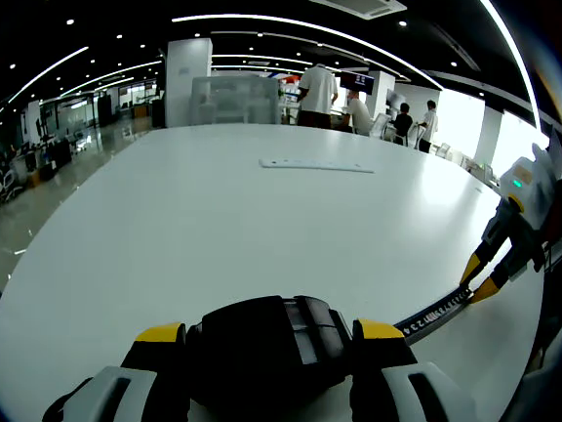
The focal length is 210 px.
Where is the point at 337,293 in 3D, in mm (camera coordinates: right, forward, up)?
(53, 179, -77)

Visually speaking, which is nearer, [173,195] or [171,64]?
[173,195]

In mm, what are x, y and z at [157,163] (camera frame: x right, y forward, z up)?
(-288, 417, 115)

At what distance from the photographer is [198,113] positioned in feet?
3.062

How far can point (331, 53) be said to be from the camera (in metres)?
4.664

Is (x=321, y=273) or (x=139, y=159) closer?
(x=321, y=273)

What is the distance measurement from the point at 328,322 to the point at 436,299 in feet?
0.636

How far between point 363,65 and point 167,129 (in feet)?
22.014

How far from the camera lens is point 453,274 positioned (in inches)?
8.11

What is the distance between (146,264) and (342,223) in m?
0.252

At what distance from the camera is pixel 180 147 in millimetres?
541

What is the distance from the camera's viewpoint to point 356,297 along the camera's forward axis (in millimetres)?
177

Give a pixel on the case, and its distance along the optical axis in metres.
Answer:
(265, 367), 0.056 metres

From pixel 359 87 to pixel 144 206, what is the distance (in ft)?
15.274

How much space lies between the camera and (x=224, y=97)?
3.086 feet

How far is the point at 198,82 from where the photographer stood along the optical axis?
89.1 cm

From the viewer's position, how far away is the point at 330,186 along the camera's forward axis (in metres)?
0.388

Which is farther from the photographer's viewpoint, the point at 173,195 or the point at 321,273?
the point at 173,195
